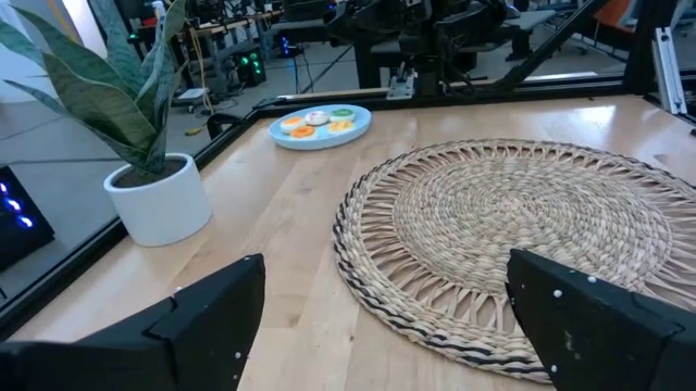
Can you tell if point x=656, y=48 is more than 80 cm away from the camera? no
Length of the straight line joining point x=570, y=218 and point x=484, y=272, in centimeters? 11.6 cm
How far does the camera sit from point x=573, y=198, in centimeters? 36.5 cm
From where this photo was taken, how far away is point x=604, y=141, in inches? 18.7 in
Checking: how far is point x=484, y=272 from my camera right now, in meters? 0.293 m
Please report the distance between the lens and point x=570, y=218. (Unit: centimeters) 33.6 cm
